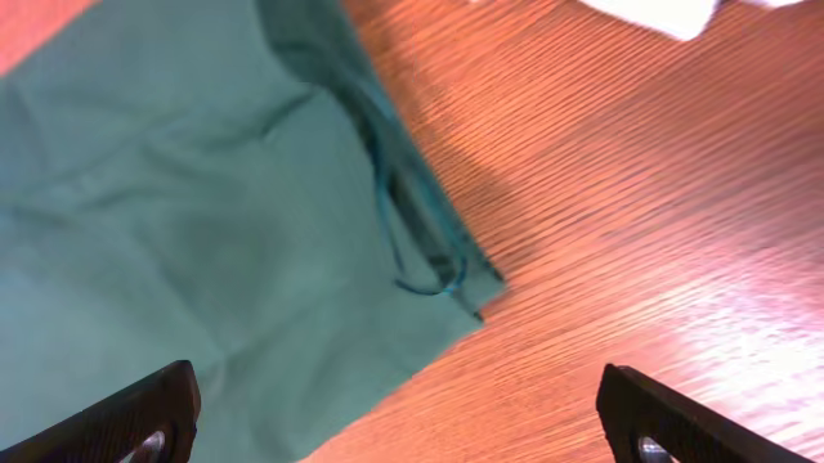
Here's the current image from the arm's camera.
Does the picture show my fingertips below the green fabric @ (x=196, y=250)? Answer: yes
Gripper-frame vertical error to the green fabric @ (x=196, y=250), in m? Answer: down by 0.029 m
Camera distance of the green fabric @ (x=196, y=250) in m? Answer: about 0.218 m
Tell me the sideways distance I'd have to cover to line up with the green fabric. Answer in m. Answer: left by 0.111 m
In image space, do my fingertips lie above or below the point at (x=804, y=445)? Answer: above
